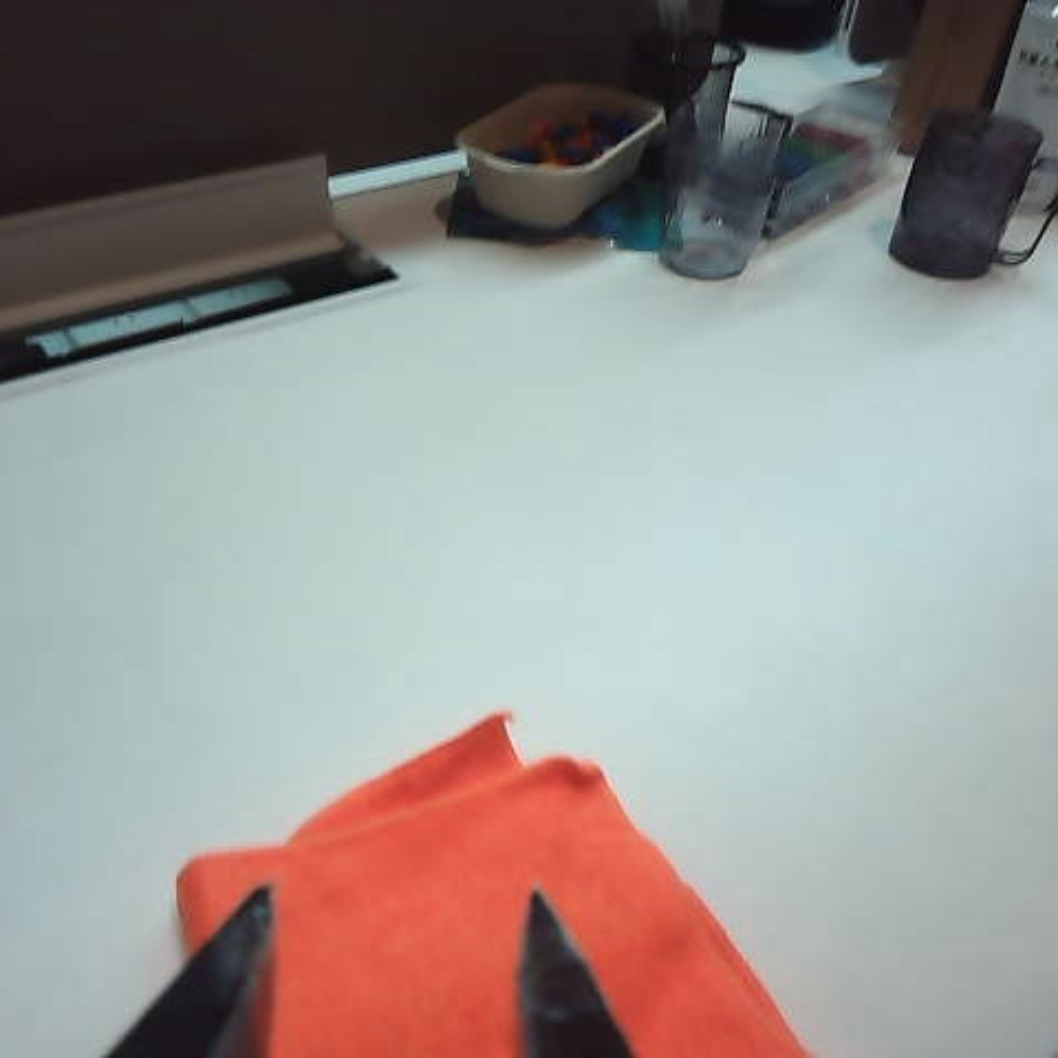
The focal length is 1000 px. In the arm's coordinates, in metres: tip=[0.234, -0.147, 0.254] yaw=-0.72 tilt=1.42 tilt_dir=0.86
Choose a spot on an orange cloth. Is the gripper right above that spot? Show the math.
Orange cloth: pixel (479, 937)
Going straight down, the gripper lands: below the image
Offset right in the image ≈ 0.000 m
Offset up in the image ≈ 0.123 m
Image right, in the arm's axes = (cos(yaw), sin(yaw)) = (cos(-0.72), sin(-0.72)) = (0.752, -0.659)
Image up, in the arm's axes = (-sin(yaw), cos(yaw)) = (0.659, 0.752)
Move = offset right × image right + offset up × image up = 0.000 × (0.752, -0.659) + 0.123 × (0.659, 0.752) = (0.081, 0.092) m
Target = tip + move = (0.234, -0.147) + (0.081, 0.092) = (0.315, -0.055) m
Length of the move = √(0.081² + 0.092²) = 0.123 m
Lined up (within 0.02 m)? 0.123 ≥ 0.02, so no
